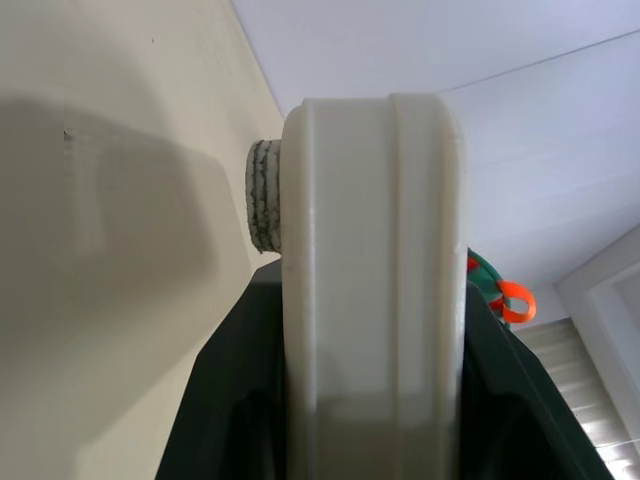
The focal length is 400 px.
Q: Distance of the spot at pixel (x=216, y=356) from the lens (cm)?
A: 6.0 centimetres
Q: Is a white box in the frame? Yes or no?
A: yes
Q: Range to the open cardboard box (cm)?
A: can't see any open cardboard box
Q: The spot at pixel (x=456, y=334) is less than 12 centimetres from camera, true? Yes or no?
A: yes
